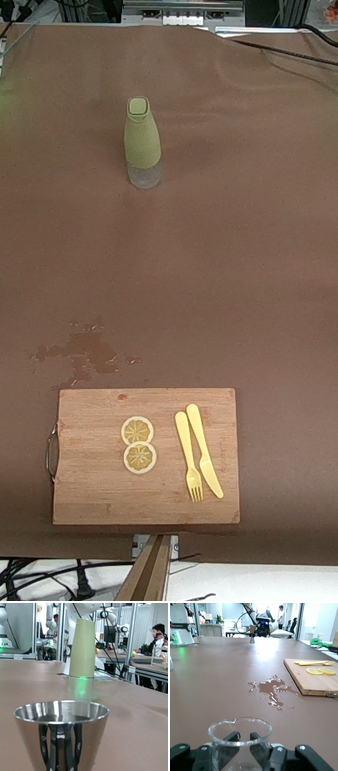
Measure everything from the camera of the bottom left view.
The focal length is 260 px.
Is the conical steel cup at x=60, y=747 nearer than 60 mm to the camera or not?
no
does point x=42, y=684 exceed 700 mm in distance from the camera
yes
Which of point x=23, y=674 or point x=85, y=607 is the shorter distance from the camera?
point x=85, y=607
